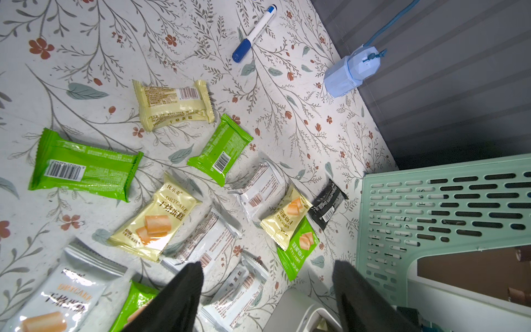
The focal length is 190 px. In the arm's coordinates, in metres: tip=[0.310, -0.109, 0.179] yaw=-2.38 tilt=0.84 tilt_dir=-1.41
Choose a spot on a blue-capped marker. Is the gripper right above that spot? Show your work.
Blue-capped marker: pixel (255, 33)
Where the gripper would land: (195, 233)
Gap right in the image ≈ 0.073 m
Gap up in the image ≈ 0.292 m
Image right, in the arm's axes = (cos(yaw), sin(yaw)) = (cos(-2.38), sin(-2.38)) = (-0.724, -0.690)
Image up, in the arm's axes = (-sin(yaw), cos(yaw)) = (0.690, -0.724)
Move = gap right × image right + gap up × image up = 0.073 × (-0.724, -0.690) + 0.292 × (0.690, -0.724) = (0.149, -0.262) m
Target = tip + move = (0.310, -0.109) + (0.149, -0.262) = (0.459, -0.371) m
Distance to move = √(0.149² + (-0.262)²) = 0.301 m
Lined up (within 0.02 m)? 0.301 ≥ 0.02, so no
